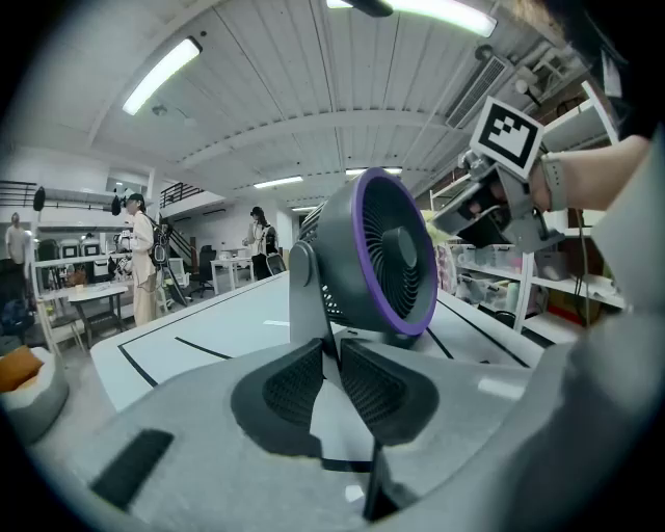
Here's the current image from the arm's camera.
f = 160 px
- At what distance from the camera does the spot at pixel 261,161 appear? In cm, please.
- Around 293.6 cm.
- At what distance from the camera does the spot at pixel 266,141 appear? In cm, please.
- Around 231.5 cm.
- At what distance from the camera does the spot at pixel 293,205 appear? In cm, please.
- Around 517.5 cm.
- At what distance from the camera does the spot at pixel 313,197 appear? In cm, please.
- Around 513.0 cm.
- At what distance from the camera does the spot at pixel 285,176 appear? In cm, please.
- Around 380.5 cm.
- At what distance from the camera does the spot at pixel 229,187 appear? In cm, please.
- Around 382.3 cm.
